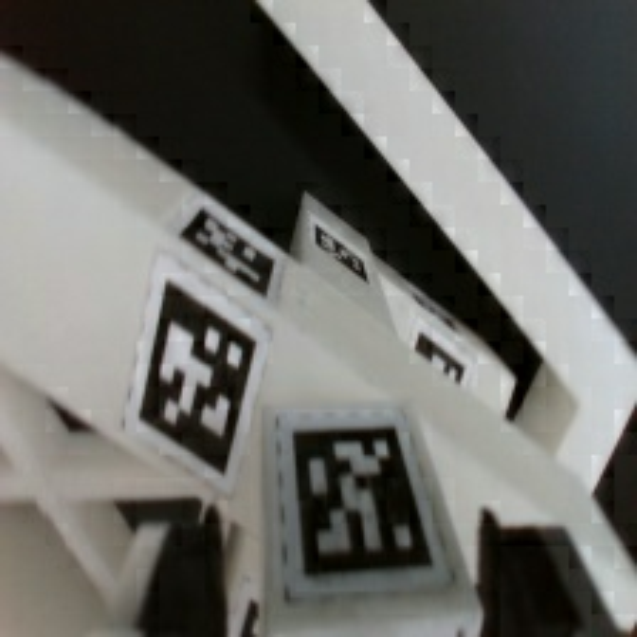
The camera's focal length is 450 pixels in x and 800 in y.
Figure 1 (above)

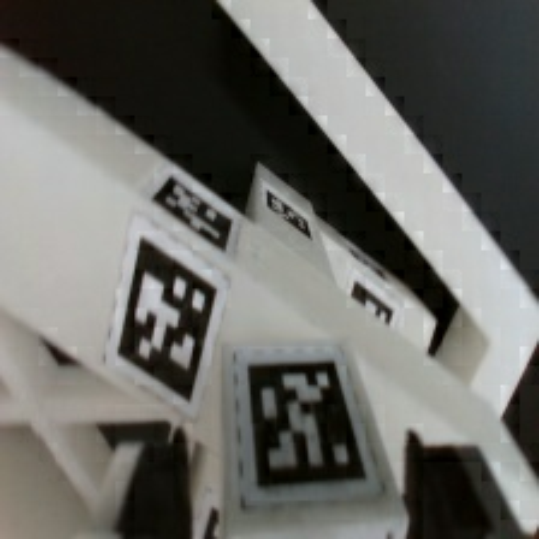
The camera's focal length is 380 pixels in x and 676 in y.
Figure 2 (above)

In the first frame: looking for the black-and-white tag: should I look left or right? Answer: left
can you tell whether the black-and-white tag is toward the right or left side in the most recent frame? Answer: left
